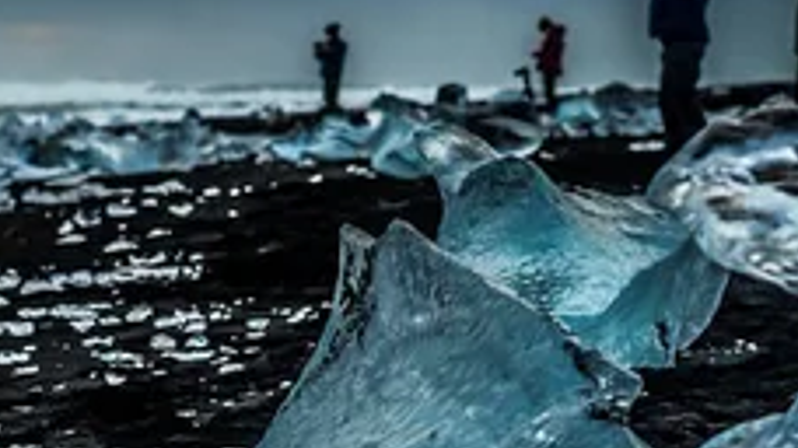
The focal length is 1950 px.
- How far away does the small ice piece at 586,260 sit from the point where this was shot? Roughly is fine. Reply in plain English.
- Looking through the camera, the small ice piece at 586,260 is about 2.7 metres away.
